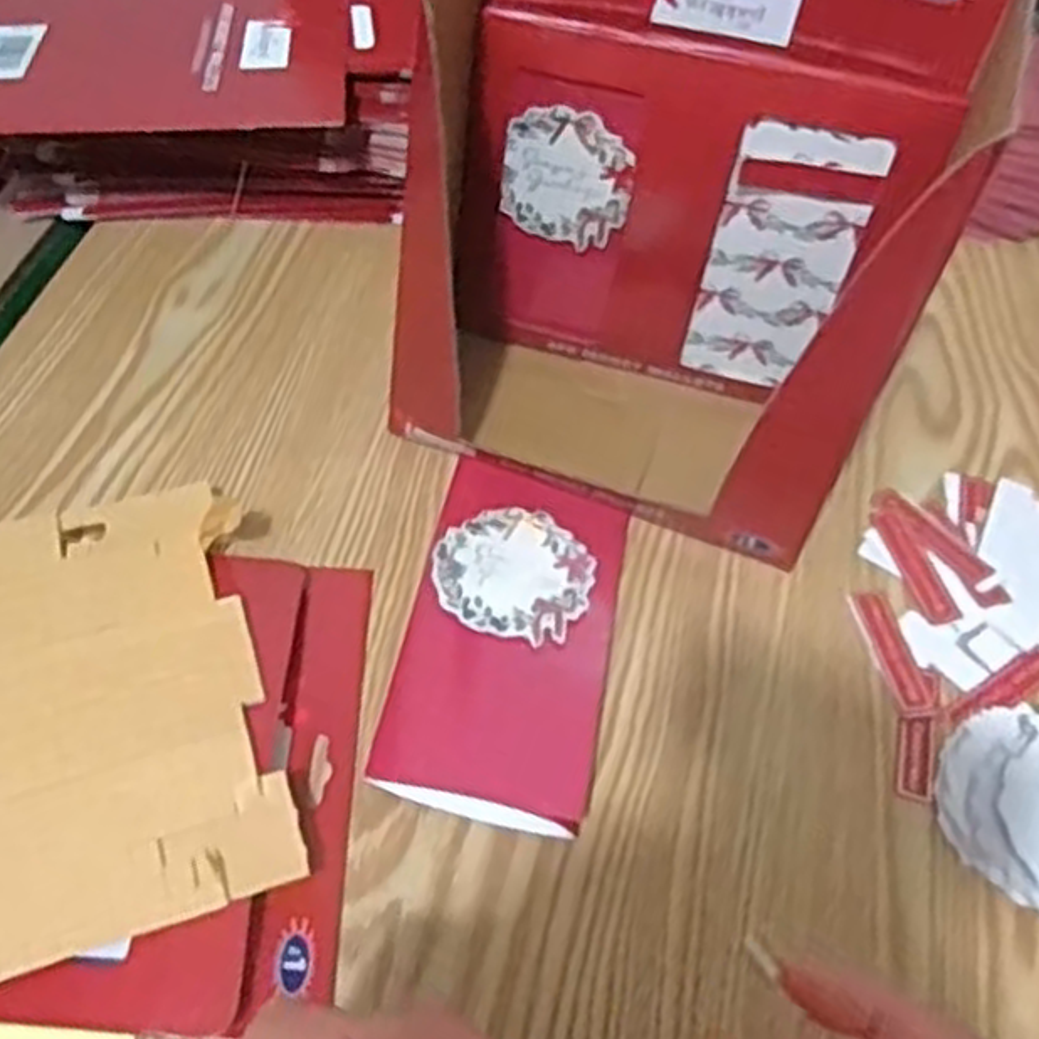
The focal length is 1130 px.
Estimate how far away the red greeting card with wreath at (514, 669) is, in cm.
48.1
